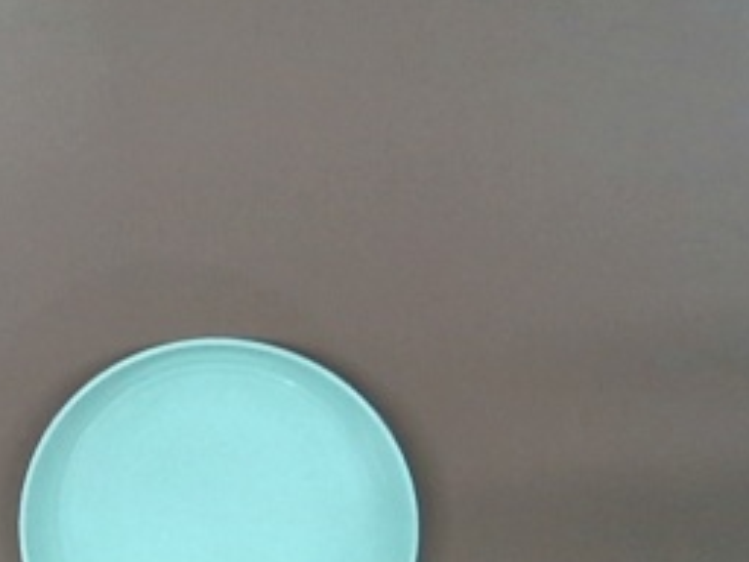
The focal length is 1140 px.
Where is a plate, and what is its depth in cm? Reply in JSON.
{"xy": [220, 510], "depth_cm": 58.3}
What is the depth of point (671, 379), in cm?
56.6
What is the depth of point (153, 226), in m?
0.566
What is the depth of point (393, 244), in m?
0.562
